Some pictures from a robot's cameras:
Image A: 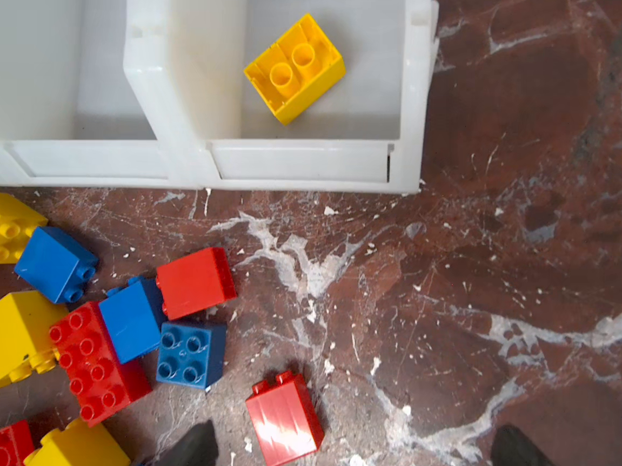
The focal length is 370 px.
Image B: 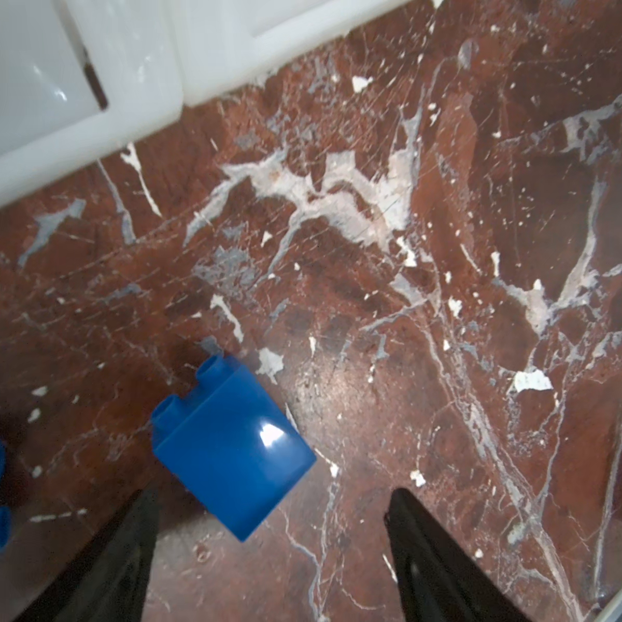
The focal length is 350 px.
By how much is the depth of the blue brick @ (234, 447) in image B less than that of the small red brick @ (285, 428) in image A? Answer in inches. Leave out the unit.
4.2

